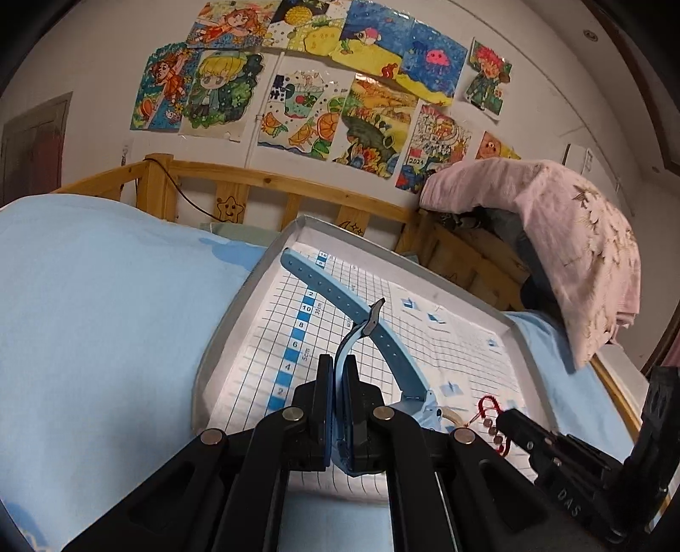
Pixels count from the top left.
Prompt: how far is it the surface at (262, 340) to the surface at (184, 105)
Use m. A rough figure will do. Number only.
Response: 0.98

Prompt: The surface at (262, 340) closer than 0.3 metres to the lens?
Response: Yep

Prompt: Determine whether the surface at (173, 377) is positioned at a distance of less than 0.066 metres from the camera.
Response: Nope

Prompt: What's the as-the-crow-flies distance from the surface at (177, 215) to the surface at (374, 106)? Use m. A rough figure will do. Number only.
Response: 0.83

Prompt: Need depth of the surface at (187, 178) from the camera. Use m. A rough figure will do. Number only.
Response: 0.76

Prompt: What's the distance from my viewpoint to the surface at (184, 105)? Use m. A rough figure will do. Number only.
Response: 0.63

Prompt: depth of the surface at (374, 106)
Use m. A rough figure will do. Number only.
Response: 0.75

